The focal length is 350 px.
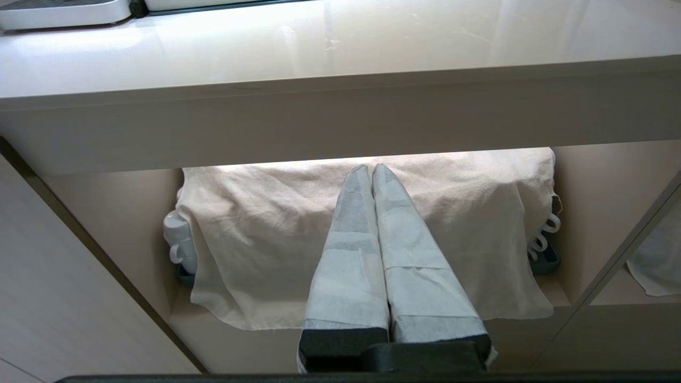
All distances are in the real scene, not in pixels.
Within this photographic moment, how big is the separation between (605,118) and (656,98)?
0.045 metres

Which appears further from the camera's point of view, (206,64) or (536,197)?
(536,197)

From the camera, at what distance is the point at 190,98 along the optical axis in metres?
0.344

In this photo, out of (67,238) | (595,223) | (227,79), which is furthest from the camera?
(595,223)

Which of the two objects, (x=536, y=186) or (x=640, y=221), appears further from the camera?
(x=536, y=186)

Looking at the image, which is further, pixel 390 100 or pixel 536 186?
pixel 536 186

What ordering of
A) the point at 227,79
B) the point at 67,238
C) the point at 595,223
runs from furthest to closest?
the point at 595,223 > the point at 67,238 > the point at 227,79

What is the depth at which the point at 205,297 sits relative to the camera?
2.260ft

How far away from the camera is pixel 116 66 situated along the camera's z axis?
386 mm

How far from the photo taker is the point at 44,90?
348mm

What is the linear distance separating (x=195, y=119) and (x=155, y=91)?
44 mm

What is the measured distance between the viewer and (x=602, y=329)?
2.403 ft

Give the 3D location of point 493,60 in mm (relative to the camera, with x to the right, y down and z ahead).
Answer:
(147, -132, 335)

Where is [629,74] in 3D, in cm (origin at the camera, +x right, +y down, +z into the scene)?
(27.8, -11.8, 33.4)

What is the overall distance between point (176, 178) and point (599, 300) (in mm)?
879

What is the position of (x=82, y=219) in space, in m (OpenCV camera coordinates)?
(-0.366, 0.032, 0.485)

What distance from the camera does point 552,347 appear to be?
2.603ft

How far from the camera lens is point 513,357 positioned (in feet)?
2.708

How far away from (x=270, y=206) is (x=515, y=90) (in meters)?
0.455

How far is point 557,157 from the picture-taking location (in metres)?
0.677

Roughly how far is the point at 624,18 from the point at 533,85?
17.9 cm

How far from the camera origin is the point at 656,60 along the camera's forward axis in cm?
32.6

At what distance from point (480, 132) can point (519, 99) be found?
5.0 centimetres
